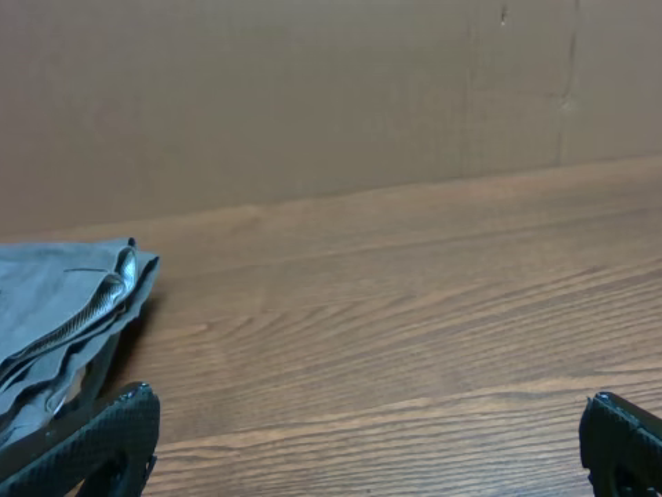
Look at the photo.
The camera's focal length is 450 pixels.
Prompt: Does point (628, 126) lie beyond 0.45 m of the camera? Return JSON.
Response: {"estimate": true}

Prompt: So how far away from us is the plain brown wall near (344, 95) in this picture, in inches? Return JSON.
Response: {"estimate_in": 22.2}

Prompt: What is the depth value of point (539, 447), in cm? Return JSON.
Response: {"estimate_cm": 25.5}

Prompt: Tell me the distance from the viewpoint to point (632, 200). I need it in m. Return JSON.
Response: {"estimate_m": 0.503}

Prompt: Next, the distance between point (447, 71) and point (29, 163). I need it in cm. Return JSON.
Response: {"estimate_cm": 52.9}

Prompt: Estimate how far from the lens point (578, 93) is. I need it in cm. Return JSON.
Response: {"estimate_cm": 58.0}

